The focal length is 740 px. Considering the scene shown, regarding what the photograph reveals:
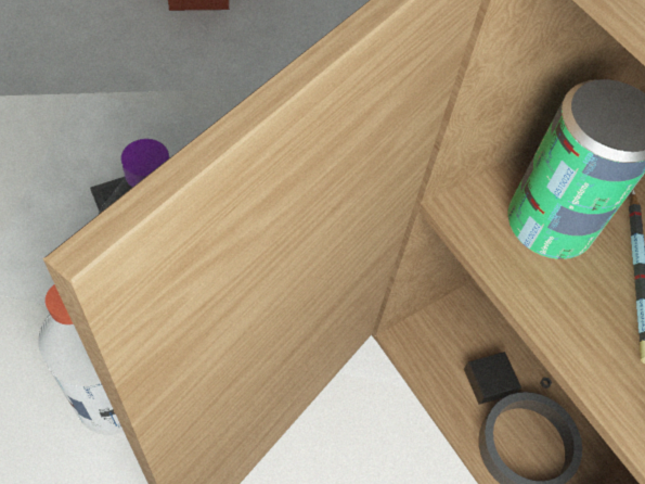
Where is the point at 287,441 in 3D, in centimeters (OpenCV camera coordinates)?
(-3.3, 18.7, 69.8)

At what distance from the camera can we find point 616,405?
482mm

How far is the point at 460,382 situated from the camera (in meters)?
0.733

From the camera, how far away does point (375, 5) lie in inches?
12.50

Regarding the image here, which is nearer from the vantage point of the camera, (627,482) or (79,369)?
(79,369)

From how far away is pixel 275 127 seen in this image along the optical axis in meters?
0.288

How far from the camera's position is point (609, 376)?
49.2 cm

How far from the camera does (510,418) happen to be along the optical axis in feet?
2.354

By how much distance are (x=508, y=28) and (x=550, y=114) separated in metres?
0.150

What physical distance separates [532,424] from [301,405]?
227 mm

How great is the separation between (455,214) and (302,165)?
24.3 cm

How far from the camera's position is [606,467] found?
70.0cm

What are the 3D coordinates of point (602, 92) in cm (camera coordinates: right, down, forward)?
(17.4, -9.3, 46.0)

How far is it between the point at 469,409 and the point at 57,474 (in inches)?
15.19

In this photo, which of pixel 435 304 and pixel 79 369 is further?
pixel 435 304

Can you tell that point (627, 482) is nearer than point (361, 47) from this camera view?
No

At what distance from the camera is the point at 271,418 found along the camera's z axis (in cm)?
60.9
